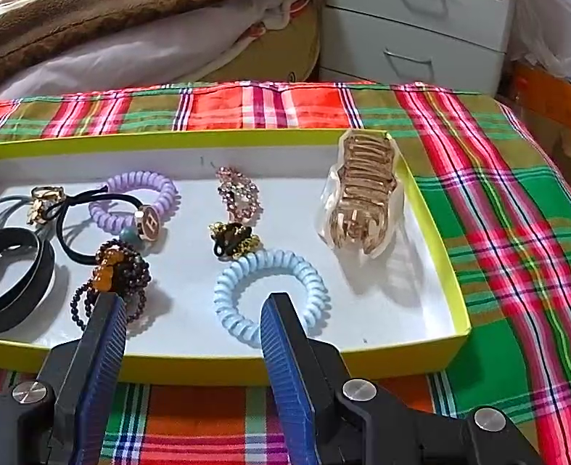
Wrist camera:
| point column 23, row 28 distance to camera | 464 millimeters |
| closer to camera (point column 194, row 90 vs point column 112, row 59) | point column 194, row 90 |
| distance from camera to point column 474, row 173 | 299 millimeters |
| camera-to-point column 248, row 434 distance | 172 millimeters |
| point column 371, row 232 or point column 249, row 139 nearer camera | point column 371, row 232 |
